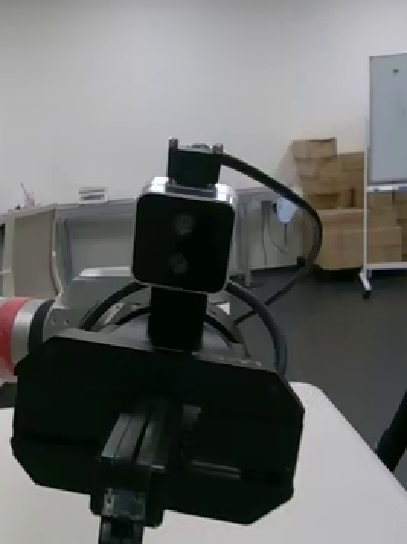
Find the distance between the plug at (119,524) and the camera. Measure in m. 0.15 m
Please compute the straight-line distance between the spot at (189,92) and the plug at (119,524). Measure in m. 4.87 m
What's the camera's distance to the spot at (195,233) in m? 0.25 m
How far does the camera sit from the spot at (397,51) in m? 4.99 m
